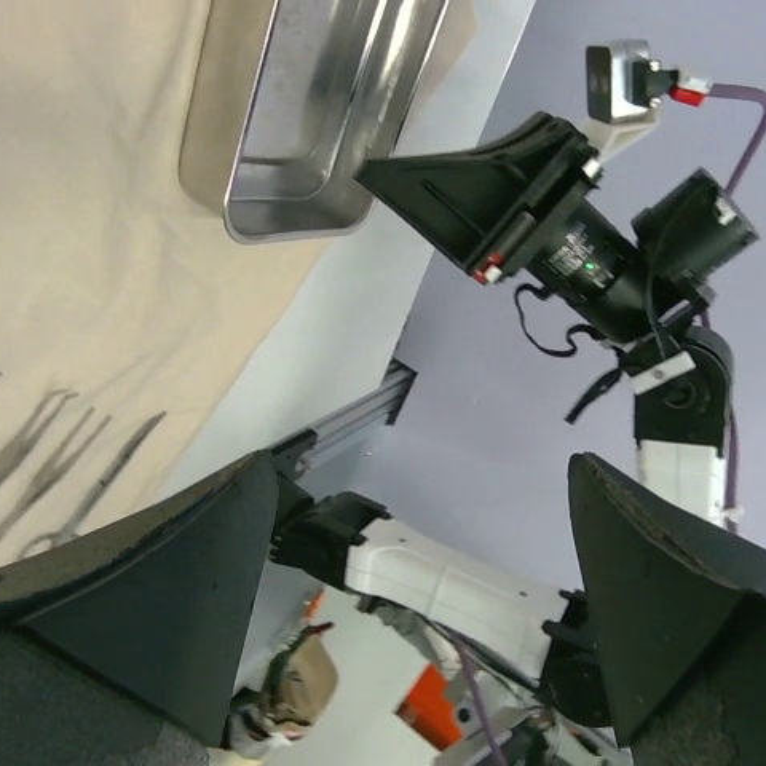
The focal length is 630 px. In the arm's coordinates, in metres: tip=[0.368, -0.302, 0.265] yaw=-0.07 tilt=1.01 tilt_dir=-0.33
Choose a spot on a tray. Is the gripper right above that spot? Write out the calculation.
Tray: pixel (305, 86)
Going straight down, the gripper lands: left of the image
Error right in the image ≈ 0.204 m
Error up in the image ≈ -0.131 m
Image right, in the arm's axes = (cos(yaw), sin(yaw)) = (cos(-0.07), sin(-0.07)) = (0.998, -0.070)
Image up, in the arm's axes = (-sin(yaw), cos(yaw)) = (0.070, 0.998)
Move = error right * image right + error up * image up = 0.204 * (0.998, -0.070) + (-0.131) * (0.070, 0.998) = (0.194, -0.145) m
Target = tip + move = (0.368, -0.302) + (0.194, -0.145) = (0.562, -0.447) m
Distance to move = sqrt(0.194^2 + (-0.145)^2) = 0.242 m
Lined up (within 0.02 m)? 0.242 >= 0.02, so no
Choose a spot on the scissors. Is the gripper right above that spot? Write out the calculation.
Scissors: pixel (91, 501)
Going straight down, the gripper lands: left of the image
Error right in the image ≈ -0.076 m (measured parallel to the ground, though from here the point appears right of the landing spot)
Error up in the image ≈ -0.285 m
Image right, in the arm's axes = (cos(yaw), sin(yaw)) = (cos(-0.07), sin(-0.07)) = (0.998, -0.070)
Image up, in the arm's axes = (-sin(yaw), cos(yaw)) = (0.070, 0.998)
Move = error right * image right + error up * image up = -0.076 * (0.998, -0.070) + (-0.285) * (0.070, 0.998) = (-0.096, -0.279) m
Target = tip + move = (0.368, -0.302) + (-0.096, -0.279) = (0.272, -0.581) m
Distance to move = sqrt((-0.096)^2 + (-0.279)^2) = 0.295 m
Lined up (within 0.02 m)? 0.295 >= 0.02, so no
